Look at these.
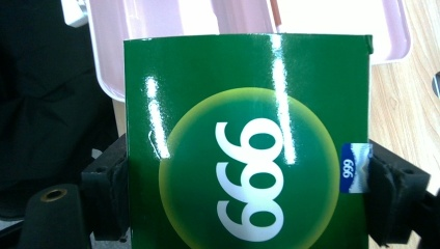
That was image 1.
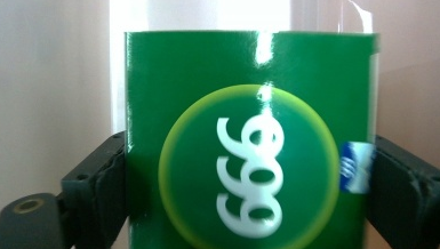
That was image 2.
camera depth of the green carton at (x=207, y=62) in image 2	7 centimeters
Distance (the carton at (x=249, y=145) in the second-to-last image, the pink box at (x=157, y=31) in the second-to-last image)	30 centimeters
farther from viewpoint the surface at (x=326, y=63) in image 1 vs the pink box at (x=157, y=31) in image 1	the pink box at (x=157, y=31) in image 1
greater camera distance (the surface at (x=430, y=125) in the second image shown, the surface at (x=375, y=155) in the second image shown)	the surface at (x=430, y=125) in the second image shown
